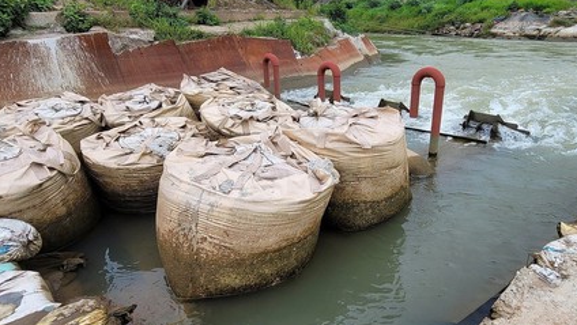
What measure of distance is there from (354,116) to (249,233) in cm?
139

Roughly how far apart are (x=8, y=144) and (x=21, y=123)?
0.76m

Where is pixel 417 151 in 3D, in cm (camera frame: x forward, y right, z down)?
(463, 155, -13)

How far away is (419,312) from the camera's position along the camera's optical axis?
2.24 m

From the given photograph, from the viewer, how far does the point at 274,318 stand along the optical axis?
2271mm

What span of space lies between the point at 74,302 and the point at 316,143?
1650mm

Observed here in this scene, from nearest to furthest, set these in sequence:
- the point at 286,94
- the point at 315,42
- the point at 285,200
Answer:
the point at 285,200
the point at 286,94
the point at 315,42

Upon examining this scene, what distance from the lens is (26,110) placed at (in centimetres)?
369

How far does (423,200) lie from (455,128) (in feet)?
7.41

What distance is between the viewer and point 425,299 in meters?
2.33

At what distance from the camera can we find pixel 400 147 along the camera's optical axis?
2952mm

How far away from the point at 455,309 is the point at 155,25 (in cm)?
642

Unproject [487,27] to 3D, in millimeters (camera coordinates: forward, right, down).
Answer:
(18017, 9468, -6374)

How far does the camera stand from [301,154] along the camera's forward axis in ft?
8.44

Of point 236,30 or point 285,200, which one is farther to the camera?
point 236,30

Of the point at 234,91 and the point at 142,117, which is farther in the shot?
the point at 234,91

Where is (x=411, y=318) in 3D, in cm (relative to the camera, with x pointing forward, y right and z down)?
(220, 70, 89)

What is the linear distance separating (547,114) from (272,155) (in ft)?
17.7

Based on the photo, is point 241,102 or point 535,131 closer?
point 241,102

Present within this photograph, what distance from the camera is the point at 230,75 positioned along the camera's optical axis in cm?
520

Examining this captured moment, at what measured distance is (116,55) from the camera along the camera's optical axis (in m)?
6.07

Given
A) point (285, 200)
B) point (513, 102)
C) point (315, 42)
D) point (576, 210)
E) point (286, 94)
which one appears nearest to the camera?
point (285, 200)

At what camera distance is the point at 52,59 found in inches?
220
